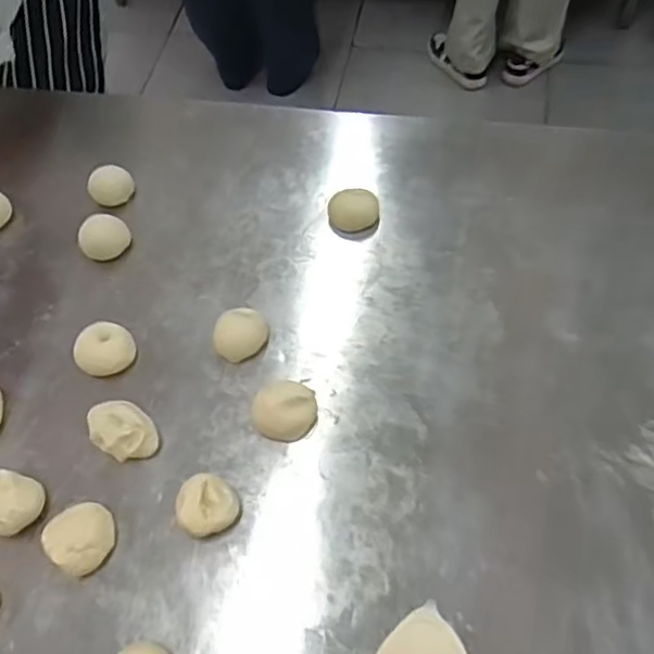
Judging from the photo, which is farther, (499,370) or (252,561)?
(499,370)

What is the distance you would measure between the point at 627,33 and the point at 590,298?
1.57m

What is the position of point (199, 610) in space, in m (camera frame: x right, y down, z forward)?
(-0.096, 0.213, 0.485)

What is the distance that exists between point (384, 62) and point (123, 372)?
1536mm

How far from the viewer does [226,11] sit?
166.4 cm

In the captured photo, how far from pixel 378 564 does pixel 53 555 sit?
24.6 cm

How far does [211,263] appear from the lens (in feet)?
2.08

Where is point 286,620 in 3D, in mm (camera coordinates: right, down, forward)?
(-30, 219, 480)

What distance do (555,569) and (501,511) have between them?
0.182 ft

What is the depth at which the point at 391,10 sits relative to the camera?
6.451 ft

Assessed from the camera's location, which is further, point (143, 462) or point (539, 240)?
point (539, 240)

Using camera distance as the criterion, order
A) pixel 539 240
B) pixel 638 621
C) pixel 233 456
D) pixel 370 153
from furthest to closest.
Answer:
pixel 370 153 > pixel 539 240 > pixel 233 456 > pixel 638 621

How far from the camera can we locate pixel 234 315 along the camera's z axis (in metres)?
0.58

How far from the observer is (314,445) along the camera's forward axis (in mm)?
540

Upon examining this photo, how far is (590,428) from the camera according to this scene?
52.8cm

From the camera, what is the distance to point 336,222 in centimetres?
64.5

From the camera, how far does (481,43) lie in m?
1.65

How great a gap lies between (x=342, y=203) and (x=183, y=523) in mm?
340

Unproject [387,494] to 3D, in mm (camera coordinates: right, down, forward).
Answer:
(48, 134, 515)

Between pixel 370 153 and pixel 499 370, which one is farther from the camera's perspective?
pixel 370 153

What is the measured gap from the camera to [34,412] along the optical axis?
0.57 m

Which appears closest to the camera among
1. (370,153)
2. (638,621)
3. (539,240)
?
(638,621)

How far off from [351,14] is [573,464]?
177.9 centimetres
